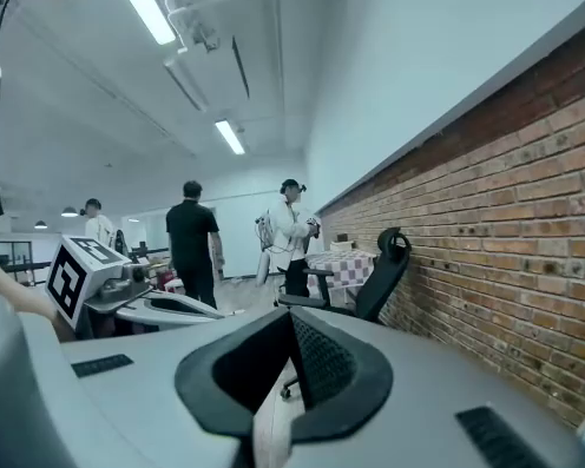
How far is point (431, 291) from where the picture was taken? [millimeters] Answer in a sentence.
Point (431, 291) has a depth from the camera of 887 mm.
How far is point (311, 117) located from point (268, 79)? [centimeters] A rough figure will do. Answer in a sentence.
The distance separating point (311, 117) and point (268, 79) is roughly 95 cm.
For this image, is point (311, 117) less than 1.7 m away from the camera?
No
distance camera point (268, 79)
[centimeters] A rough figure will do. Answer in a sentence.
The estimated depth of point (268, 79) from the camera is 205 cm.
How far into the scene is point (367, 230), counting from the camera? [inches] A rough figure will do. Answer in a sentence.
The camera sees point (367, 230) at a depth of 68 in.
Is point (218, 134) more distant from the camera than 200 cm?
Yes
